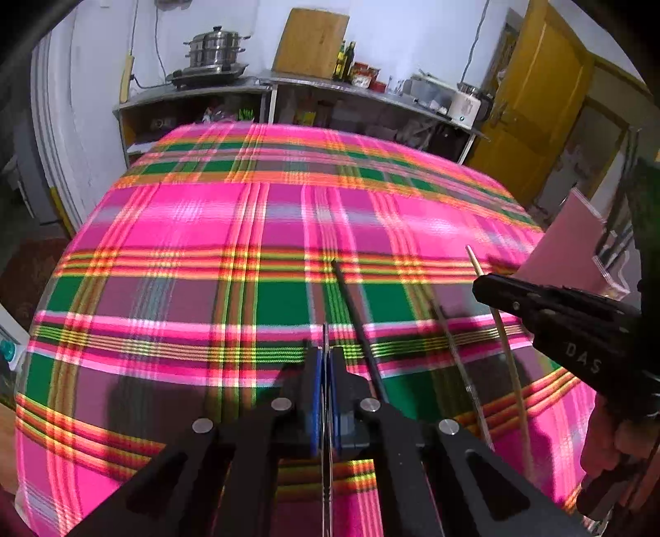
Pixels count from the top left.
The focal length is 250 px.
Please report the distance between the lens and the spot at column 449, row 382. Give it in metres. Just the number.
0.156

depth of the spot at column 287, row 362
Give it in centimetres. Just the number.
14.5

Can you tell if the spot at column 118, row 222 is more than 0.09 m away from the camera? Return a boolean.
True

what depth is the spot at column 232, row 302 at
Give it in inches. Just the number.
6.3

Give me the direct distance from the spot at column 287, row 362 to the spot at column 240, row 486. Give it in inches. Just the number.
3.9

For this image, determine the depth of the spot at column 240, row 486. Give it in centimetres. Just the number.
4.6

